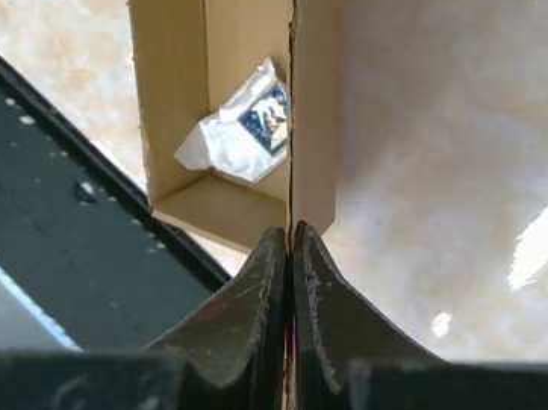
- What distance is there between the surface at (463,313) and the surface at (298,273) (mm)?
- 255 mm.
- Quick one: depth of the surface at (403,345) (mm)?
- 80 mm.
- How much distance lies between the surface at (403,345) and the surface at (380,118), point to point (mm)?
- 257 mm.
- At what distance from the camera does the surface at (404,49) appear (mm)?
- 309 mm.
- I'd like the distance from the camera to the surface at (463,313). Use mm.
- 340 mm.
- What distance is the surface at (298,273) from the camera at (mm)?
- 112 mm.
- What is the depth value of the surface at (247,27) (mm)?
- 317 mm.
